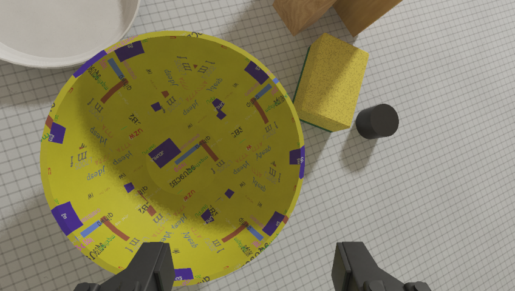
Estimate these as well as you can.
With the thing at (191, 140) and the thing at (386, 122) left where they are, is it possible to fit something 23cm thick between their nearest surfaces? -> no
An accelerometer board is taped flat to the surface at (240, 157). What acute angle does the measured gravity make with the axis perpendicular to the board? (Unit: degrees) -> 46
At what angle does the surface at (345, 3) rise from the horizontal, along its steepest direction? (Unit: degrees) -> 75
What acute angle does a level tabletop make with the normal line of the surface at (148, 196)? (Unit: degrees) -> 50
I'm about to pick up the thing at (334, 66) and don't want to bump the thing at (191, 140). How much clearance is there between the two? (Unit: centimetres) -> 4
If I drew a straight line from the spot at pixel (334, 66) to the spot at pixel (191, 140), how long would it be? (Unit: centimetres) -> 16
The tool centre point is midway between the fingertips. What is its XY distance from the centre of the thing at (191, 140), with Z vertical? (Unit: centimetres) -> 5
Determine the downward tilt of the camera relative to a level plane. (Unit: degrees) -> 74
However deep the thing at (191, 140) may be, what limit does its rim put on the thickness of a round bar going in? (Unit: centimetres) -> 17
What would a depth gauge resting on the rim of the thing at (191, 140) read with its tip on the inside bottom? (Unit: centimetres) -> 9
